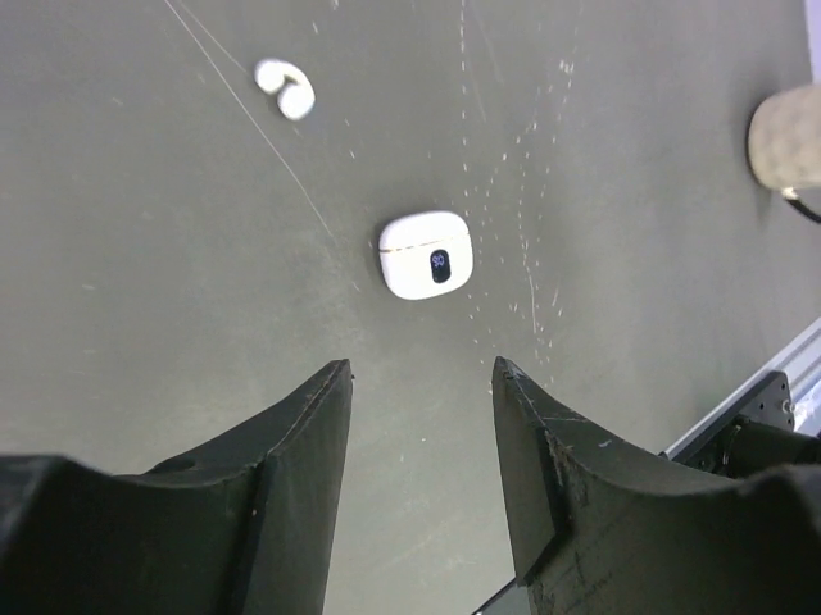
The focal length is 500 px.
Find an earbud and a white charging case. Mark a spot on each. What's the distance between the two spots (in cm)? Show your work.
Earbud: at (295, 101), depth ≈ 24.0 cm
White charging case: at (426, 250), depth ≈ 26.5 cm
Gap across the image ≈ 9.4 cm
Depth gap = 26.5 − 24.0 = 2.5 cm
Straight-line distance = √(gap across the image² + depth gap²) = √(9.4² + 2.5²) = 9.7 cm
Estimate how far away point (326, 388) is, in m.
0.119
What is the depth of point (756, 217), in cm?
45.9
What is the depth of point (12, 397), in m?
0.203
